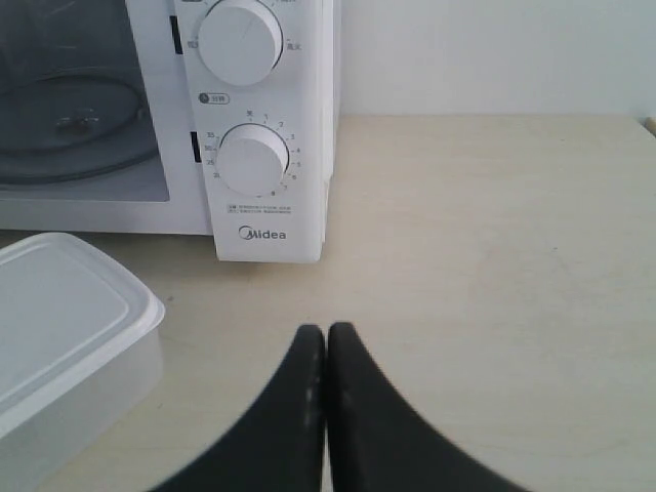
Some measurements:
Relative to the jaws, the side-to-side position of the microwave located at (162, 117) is 11.2 cm left.
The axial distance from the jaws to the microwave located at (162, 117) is 26.2 cm.
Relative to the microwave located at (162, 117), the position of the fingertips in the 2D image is lower.
